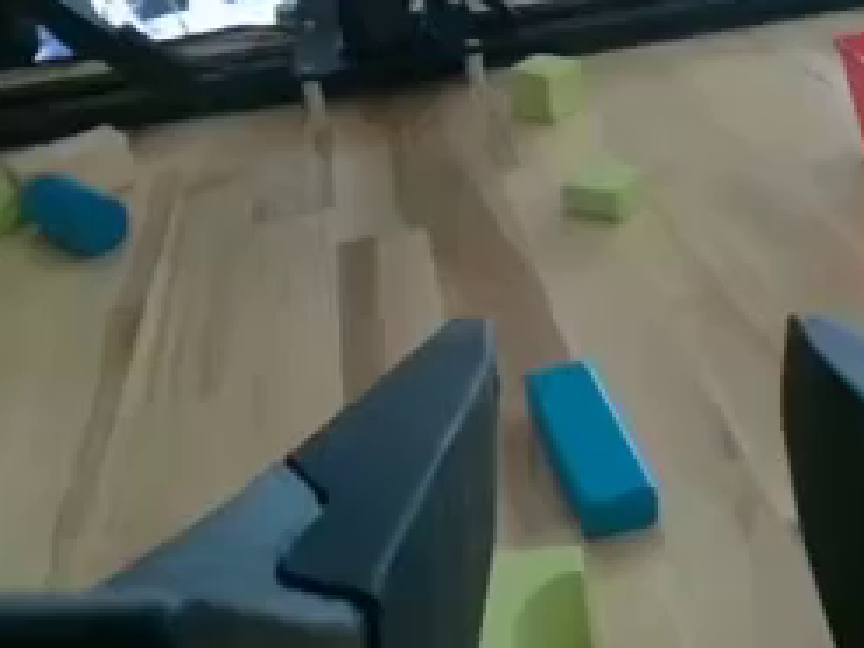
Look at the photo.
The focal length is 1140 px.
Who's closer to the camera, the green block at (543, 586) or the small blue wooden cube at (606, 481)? The green block
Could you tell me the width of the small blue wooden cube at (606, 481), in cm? Around 2.7 centimetres
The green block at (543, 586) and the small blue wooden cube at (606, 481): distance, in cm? Around 5.8 centimetres
